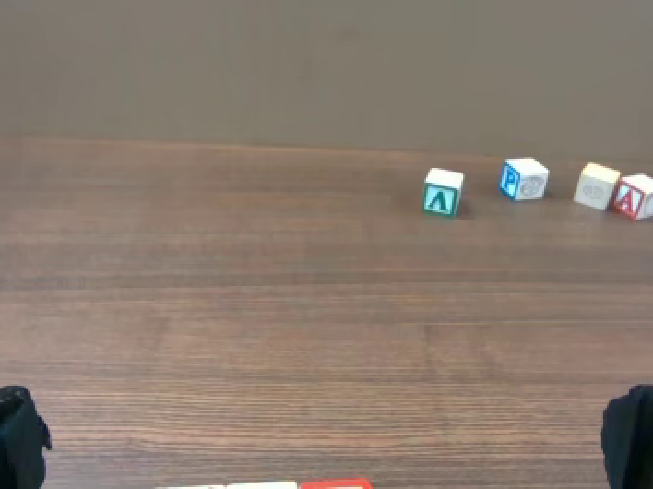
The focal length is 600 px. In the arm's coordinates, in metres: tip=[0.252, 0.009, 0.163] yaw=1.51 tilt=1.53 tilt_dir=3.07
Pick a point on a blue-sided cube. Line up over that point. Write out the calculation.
Blue-sided cube: at (445, 183)
Where the gripper would land: below the image
Gap right in the image ≈ 0.105 m
Gap up in the image ≈ 0.382 m
Image right, in the arm's axes = (cos(yaw), sin(yaw)) = (cos(1.51), sin(1.51)) = (0.061, 0.998)
Image up, in the arm's axes = (-sin(yaw), cos(yaw)) = (-0.998, 0.061)
Move = gap right × image right + gap up × image up = 0.105 × (0.061, 0.998) + 0.382 × (-0.998, 0.061) = (-0.375, 0.128) m
New position = tip + move = (0.252, 0.009) + (-0.375, 0.128) = (-0.123, 0.137) m
Length of the move = √((-0.375)² + 0.128²) = 0.396 m
Lined up before the move (within 0.02 m)? 0.396 ≥ 0.02, so no
